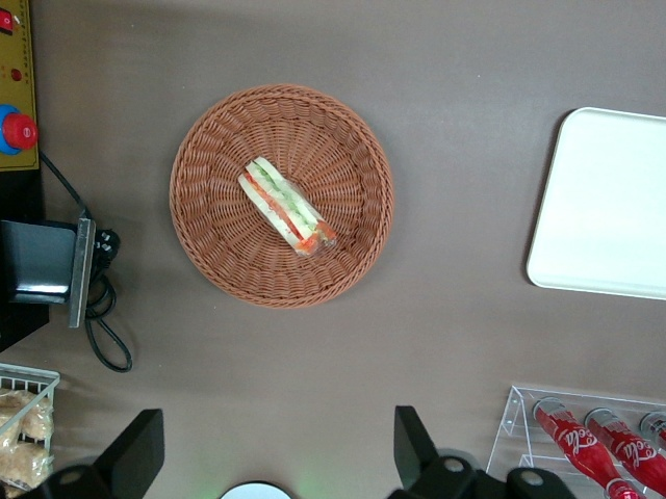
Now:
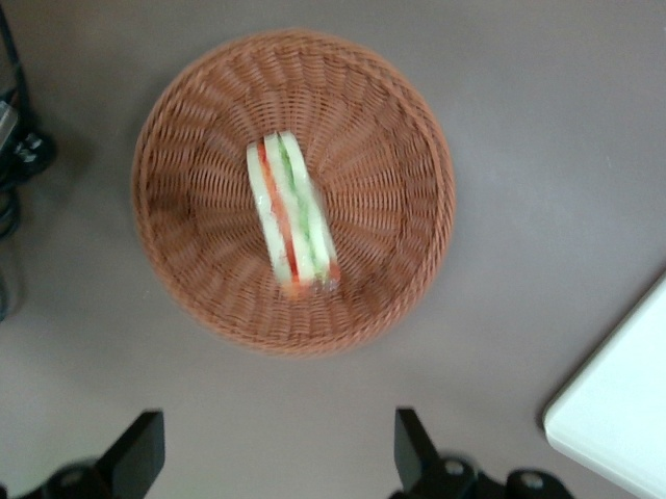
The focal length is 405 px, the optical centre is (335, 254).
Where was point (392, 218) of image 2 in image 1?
[352, 181]
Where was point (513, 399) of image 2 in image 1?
[498, 269]
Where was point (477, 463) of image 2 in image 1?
[495, 327]
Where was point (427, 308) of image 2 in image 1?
[405, 232]
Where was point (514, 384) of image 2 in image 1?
[493, 258]
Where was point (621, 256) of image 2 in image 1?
[521, 135]
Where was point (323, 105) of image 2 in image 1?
[273, 130]
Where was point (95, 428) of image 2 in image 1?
[221, 418]
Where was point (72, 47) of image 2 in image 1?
[102, 168]
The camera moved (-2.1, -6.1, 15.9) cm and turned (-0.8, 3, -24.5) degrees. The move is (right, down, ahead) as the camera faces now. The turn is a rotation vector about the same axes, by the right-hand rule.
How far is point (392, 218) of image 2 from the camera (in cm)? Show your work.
Match in image 1: (352, 181)
Lens distortion: small
Without the rotation = (352, 181) rotated by (0.8, -3, 24.5) degrees = (361, 185)
Parallax in y = 185 - 218 = -33 px
Pixels from centre = 185 - 254 = -69 px
Depth = (focal length * move down - pixels from centre * move ahead) / parallax = (405 * (-6.1) - (-69) * 15.9) / (-33) = (-2470.5 - (-1097.1)) / (-33) = -1373.4 / (-33) = 41.6 cm
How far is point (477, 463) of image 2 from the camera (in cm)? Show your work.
Match in image 1: (495, 327)
Lens distortion: small
Without the rotation = (495, 327) rotated by (0.8, -3, 24.5) degrees = (429, 374)
Parallax in y = 374 - 463 = -89 px
Pixels from centre = 374 - 254 = 120 px
Depth = (focal length * move down - pixels from centre * move ahead) / parallax = (405 * (-6.1) - 120 * 15.9) / (-89) = (-2470.5 - 1908) / (-89) = -4378.5 / (-89) = 49.2 cm
